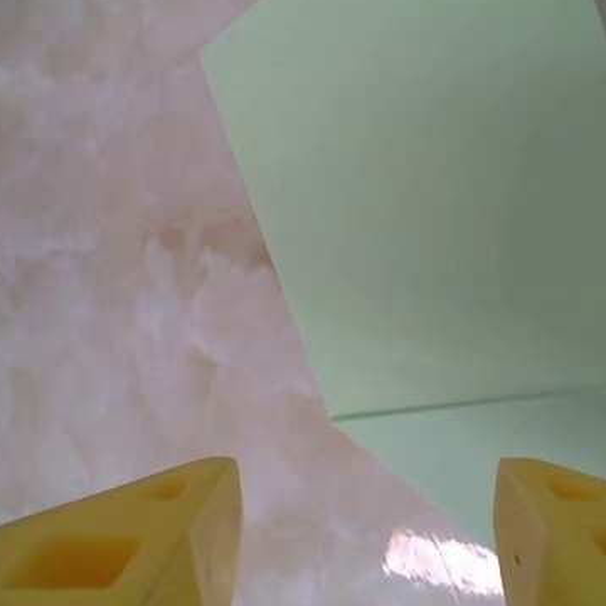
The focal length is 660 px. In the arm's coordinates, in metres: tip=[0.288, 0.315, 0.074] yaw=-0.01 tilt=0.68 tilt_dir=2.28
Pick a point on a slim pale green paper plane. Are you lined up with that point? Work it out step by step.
Slim pale green paper plane: at (487, 174)
Going straight down, the gripper lands at: (479, 418)
Offset right in the image: about 0.007 m
Offset up in the image: about 0.048 m
Image right, in the arm's axes = (cos(yaw), sin(yaw)) = (cos(-0.01), sin(-0.01)) = (1.000, -0.010)
Image up, in the arm's axes = (-sin(yaw), cos(yaw)) = (0.010, 1.000)
Move = offset right * image right + offset up * image up = 0.007 * (1.000, -0.010) + 0.048 * (0.010, 1.000) = (0.007, 0.048) m
Goal = tip + move = (0.288, 0.315) + (0.007, 0.048) = (0.295, 0.363) m
Distance to move = sqrt(0.007^2 + 0.048^2) = 0.049 m
Lined up (within 0.02 m)? 0.049 >= 0.02, so no
